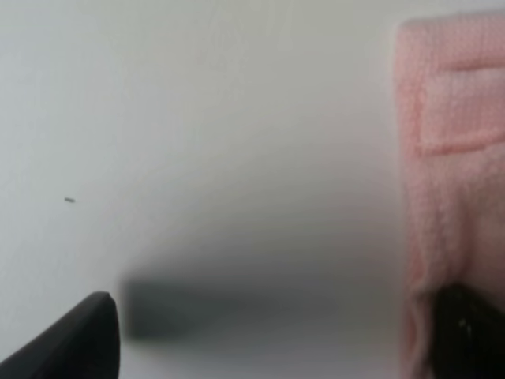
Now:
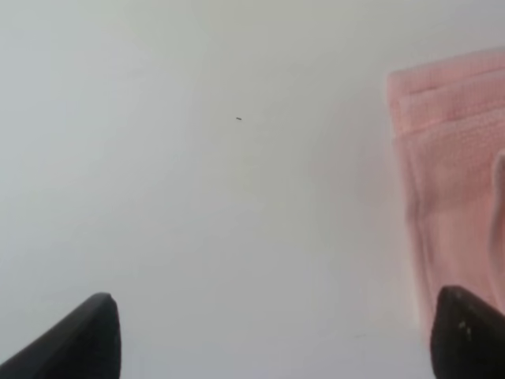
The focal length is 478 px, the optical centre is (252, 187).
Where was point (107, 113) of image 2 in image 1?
out of view
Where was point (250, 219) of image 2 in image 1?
hidden
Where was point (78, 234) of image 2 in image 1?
out of view
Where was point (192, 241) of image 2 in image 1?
out of view
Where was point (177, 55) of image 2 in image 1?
out of view
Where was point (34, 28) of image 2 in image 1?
out of view
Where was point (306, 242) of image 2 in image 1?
out of view
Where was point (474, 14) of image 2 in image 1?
out of view
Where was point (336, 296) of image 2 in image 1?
out of view
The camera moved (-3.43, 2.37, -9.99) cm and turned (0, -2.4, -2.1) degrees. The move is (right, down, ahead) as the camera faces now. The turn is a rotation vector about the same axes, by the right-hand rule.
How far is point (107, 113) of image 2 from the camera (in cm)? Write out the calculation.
In image 1: out of view, so can't triangulate
Estimated depth ≈ 20.6 cm
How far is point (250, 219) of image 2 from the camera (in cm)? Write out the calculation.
In image 1: hidden, so can't triangulate
Estimated depth ≈ 21.4 cm
